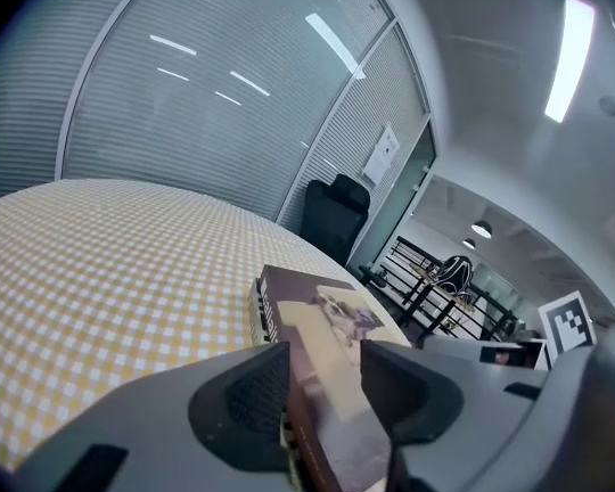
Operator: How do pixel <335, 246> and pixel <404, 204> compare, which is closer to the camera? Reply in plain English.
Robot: Between pixel <335, 246> and pixel <404, 204>, the one more in the foreground is pixel <335, 246>.
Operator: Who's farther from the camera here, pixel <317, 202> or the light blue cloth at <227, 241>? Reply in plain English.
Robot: This photo doesn't show any light blue cloth.
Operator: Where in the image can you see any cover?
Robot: <324, 396>
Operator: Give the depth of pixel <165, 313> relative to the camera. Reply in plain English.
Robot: Pixel <165, 313> appears at a camera distance of 16 centimeters.
